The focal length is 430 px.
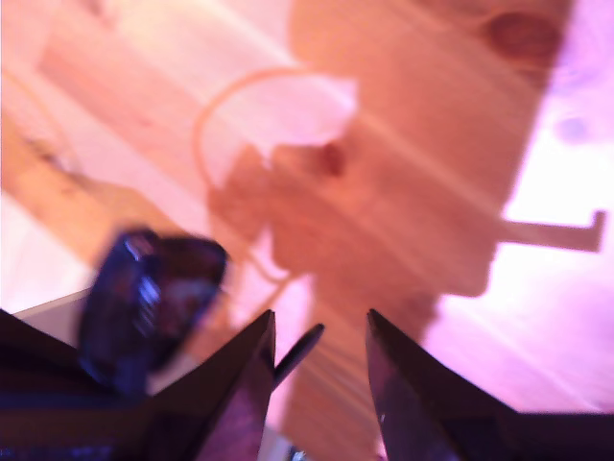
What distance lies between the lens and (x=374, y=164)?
0.680 ft

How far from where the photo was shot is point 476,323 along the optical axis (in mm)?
209

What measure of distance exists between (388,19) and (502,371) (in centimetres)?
17.1

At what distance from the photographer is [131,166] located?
0.828 feet

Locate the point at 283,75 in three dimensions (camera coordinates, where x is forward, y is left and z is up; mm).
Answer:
(212, 15, 77)

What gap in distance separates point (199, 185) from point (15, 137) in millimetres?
135

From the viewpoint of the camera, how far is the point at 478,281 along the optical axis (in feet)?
0.669

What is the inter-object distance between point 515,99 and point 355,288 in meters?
0.113

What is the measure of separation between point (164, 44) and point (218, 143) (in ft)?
0.190

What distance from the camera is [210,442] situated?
0.076 meters

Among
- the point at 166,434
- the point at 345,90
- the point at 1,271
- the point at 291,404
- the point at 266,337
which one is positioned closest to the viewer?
the point at 166,434

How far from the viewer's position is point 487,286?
20.3cm

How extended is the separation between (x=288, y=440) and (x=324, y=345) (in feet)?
0.229

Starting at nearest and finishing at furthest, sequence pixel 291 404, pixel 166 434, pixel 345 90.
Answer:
pixel 166 434 < pixel 345 90 < pixel 291 404

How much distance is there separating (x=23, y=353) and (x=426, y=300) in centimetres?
16.7

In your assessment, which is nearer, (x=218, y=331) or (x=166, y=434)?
(x=166, y=434)

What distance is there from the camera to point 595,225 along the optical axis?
0.183 metres

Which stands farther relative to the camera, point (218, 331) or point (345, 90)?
point (218, 331)

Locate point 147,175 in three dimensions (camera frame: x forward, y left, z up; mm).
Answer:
(250, 95, 33)

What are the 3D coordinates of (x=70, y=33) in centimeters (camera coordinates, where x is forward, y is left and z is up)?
(24.5, 13.7, 11.3)

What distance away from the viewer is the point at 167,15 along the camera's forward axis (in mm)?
224

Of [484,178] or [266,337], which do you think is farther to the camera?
[484,178]

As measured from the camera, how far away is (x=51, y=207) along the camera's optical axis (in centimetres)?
27.9
